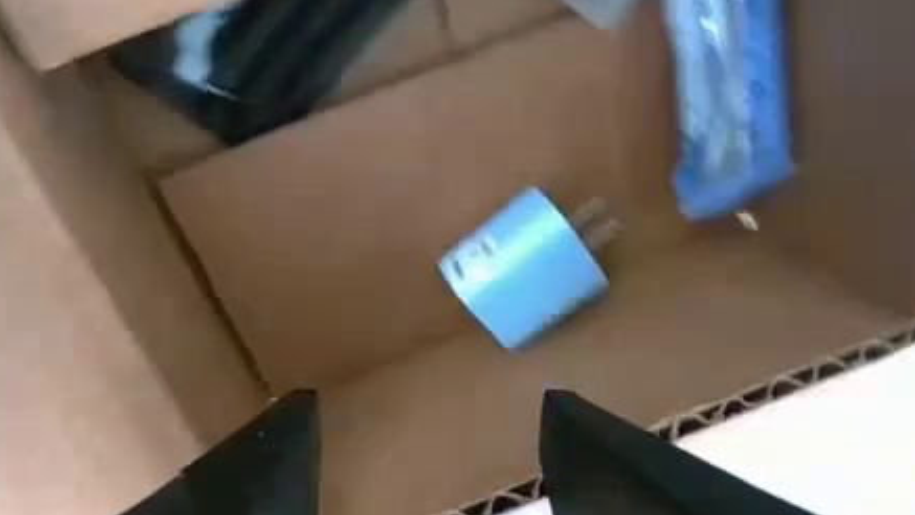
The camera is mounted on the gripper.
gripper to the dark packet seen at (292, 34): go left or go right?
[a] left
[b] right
[a]
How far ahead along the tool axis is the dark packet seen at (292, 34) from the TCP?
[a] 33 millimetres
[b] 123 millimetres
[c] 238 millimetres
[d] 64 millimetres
[b]
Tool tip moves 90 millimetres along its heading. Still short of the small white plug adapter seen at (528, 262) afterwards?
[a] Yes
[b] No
[a]
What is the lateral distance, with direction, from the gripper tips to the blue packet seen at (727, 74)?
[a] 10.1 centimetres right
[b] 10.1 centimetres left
[a]
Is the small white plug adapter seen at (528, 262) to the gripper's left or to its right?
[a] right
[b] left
[a]
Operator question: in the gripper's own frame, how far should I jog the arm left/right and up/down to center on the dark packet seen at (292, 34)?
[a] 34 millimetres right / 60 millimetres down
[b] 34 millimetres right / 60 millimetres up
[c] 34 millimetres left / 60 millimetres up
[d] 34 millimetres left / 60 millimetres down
[c]
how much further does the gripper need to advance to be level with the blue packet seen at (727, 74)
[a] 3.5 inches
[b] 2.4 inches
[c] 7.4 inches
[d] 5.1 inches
[d]
